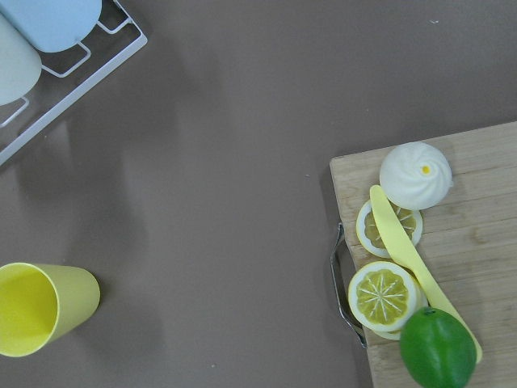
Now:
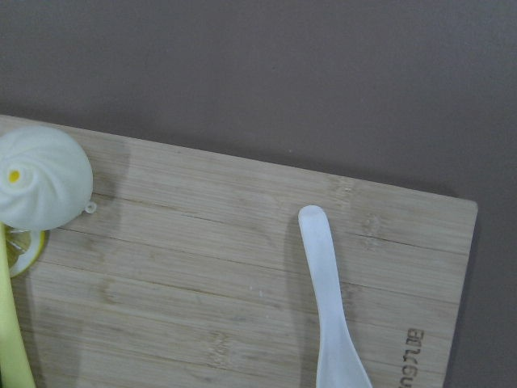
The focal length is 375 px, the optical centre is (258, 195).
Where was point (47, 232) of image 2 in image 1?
[422, 212]
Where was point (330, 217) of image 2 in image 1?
out of view
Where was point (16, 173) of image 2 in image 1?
[426, 167]
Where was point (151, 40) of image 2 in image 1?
[421, 75]
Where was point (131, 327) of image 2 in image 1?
[503, 254]
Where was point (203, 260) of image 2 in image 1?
out of view
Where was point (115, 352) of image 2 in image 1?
[499, 275]
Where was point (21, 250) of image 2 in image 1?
[412, 229]
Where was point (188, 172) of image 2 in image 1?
[495, 141]
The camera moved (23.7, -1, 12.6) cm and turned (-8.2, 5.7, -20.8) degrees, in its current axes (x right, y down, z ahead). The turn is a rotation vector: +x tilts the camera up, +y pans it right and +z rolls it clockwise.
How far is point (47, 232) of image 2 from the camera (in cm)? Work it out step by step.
Match in image 1: (422, 212)
Lens distortion: small
With the camera's turn undone = (422, 212) rotated by (8.2, -5.7, 20.8) degrees = (373, 208)
Disparity in x = 373 - 47 = 326 px
Pixels from centre = 373 - 258 = 115 px
Depth = (focal length * move right - pixels from centre * move ahead) / disparity = (375 * 23.7 - 115 * 12.6) / 326 = (8887.5 - 1449) / 326 = 7438.5 / 326 = 22.8 cm
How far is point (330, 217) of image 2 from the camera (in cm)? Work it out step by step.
Match in image 1: out of view, so can't triangulate
Estimated depth ~ 23.0 cm
